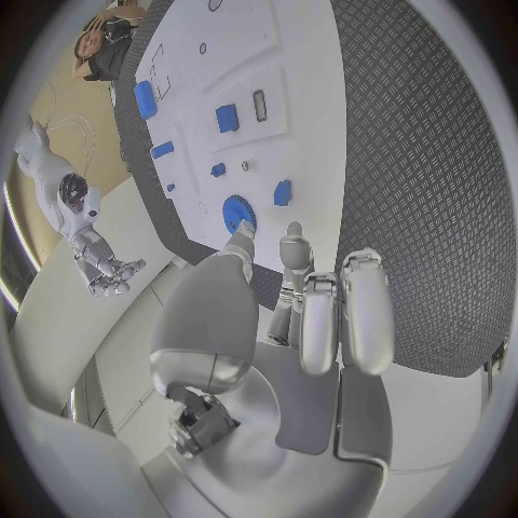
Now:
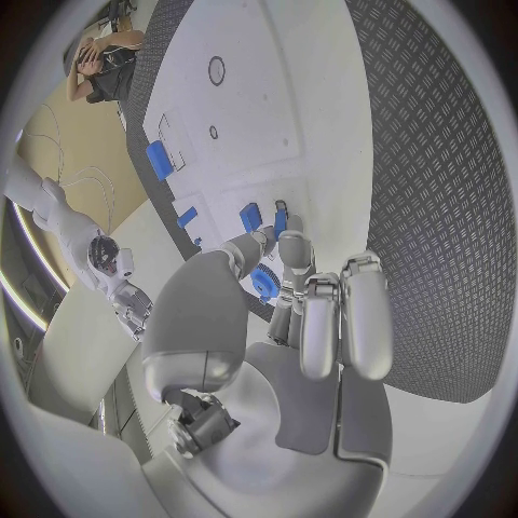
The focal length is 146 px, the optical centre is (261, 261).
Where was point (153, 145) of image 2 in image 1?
[142, 84]
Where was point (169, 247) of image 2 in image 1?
[146, 232]
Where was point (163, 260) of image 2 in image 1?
[138, 245]
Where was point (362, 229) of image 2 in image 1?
[340, 109]
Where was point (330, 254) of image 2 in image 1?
[310, 146]
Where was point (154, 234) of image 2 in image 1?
[131, 216]
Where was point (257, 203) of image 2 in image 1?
[235, 105]
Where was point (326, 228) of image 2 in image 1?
[304, 114]
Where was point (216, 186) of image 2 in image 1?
[196, 107]
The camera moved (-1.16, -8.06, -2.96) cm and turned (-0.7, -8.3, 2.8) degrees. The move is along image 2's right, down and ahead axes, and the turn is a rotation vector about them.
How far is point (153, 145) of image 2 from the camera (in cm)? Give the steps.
In image 1: (142, 84)
Lens distortion: too large to triangulate
Depth ≈ 18.9 cm
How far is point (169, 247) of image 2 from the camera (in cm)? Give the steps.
In image 1: (146, 232)
Lens distortion: too large to triangulate
Depth ≈ 136.1 cm
